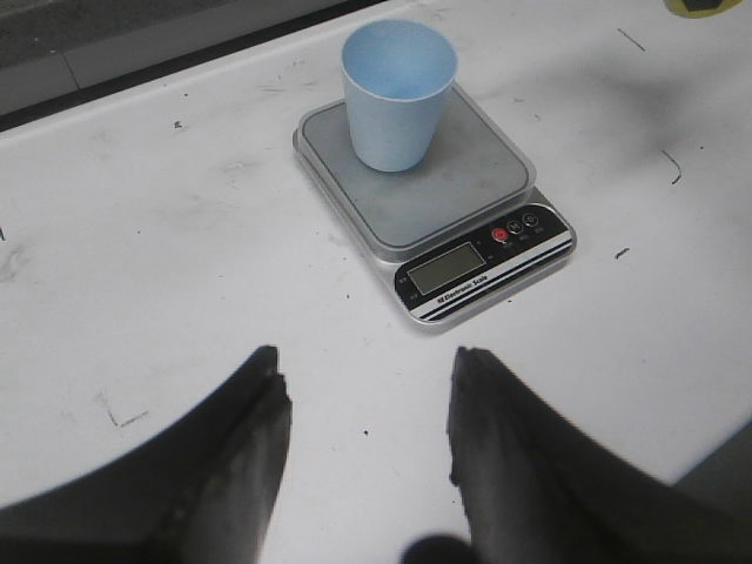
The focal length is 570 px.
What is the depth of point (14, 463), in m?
0.341
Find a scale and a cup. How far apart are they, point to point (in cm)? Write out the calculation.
Scale: at (458, 229), depth ≈ 41.3 cm
Cup: at (397, 61), depth ≈ 40.4 cm
Difference in the image plane ≈ 12.5 cm
Depth difference = 41.3 - 40.4 = 0.9 cm
Distance = sqrt(difference in the image plane^2 + depth difference^2) = sqrt(12.5^2 + 0.9^2) = 12.5 cm
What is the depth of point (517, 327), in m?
0.406
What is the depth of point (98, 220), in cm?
43.3
